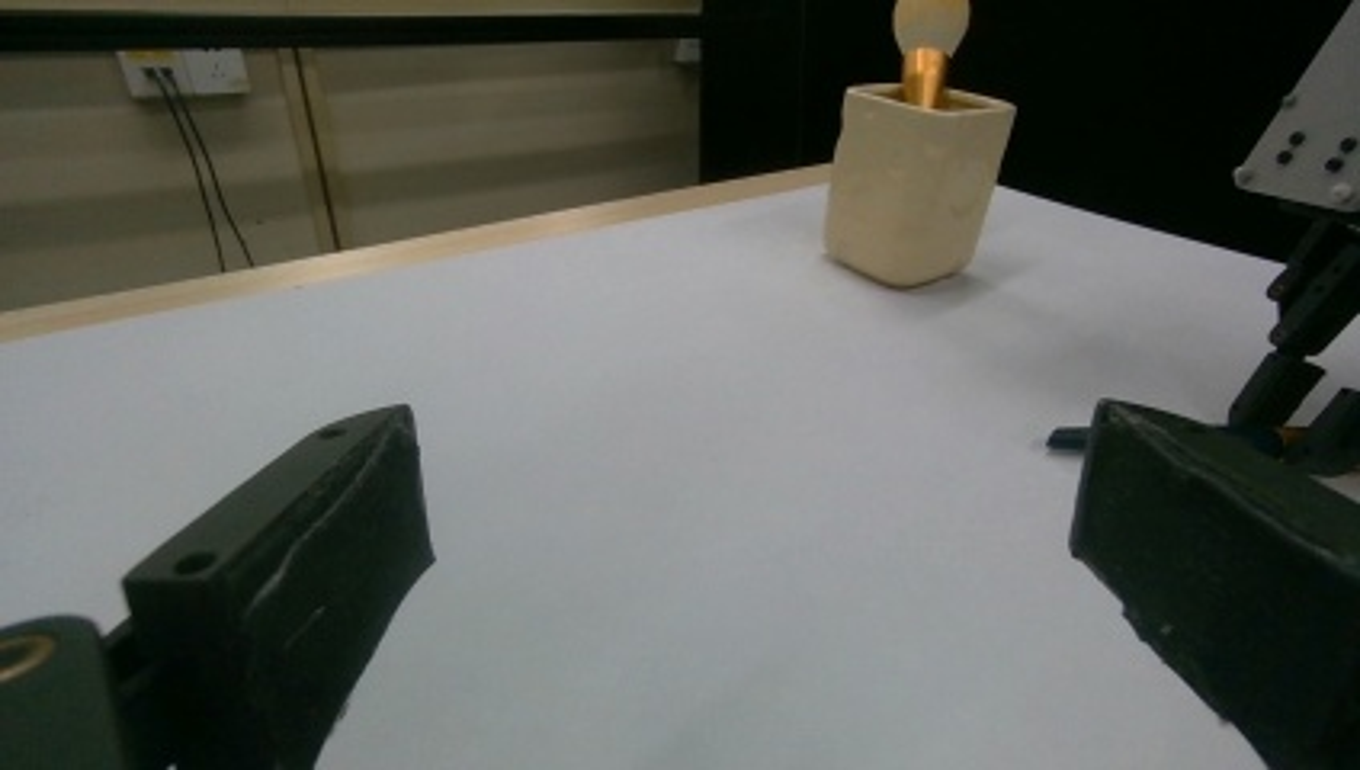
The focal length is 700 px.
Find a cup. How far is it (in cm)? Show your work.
Position in the image: (918, 184)
Opposite edges: (885, 285), (928, 110)
Size in the image = √((928 - 885)² + (285 - 110)²) = 180 px
Physical size ≈ 10.4 cm
Distance from the camera = focal length · physical size / size in the image = 700 · 10.4 / 180 = 40.4 cm
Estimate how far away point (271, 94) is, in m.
1.239
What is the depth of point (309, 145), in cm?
131.7
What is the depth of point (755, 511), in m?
0.259
